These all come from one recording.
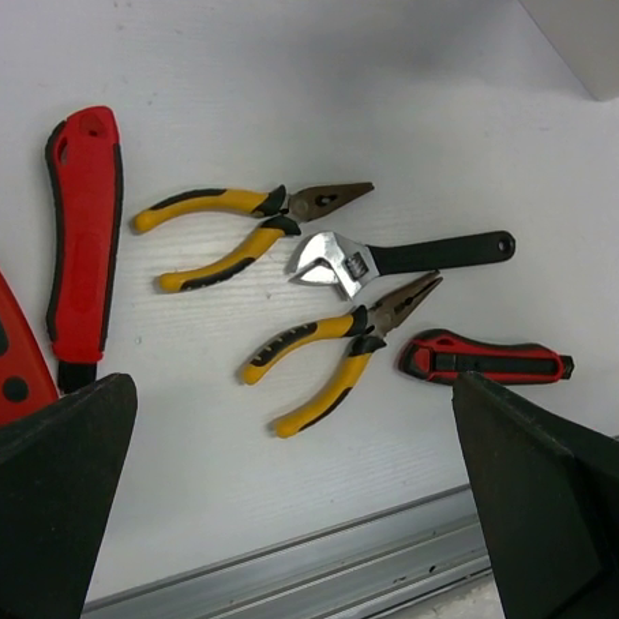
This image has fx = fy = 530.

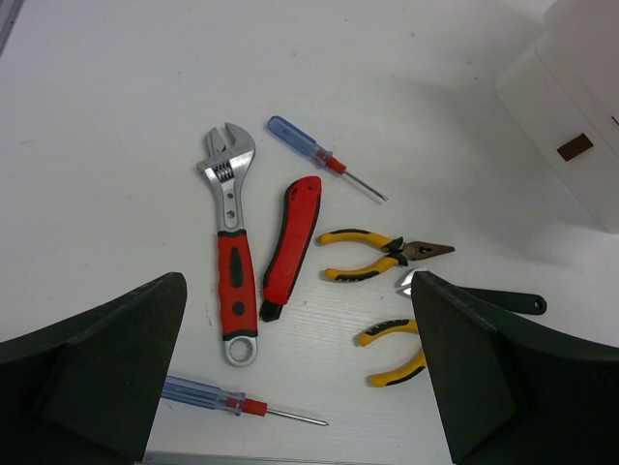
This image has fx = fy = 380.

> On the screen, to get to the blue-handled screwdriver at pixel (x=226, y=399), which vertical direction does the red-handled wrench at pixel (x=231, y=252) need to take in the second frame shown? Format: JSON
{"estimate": "down"}
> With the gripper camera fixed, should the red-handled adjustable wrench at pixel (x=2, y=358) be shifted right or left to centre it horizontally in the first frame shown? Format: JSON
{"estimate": "right"}
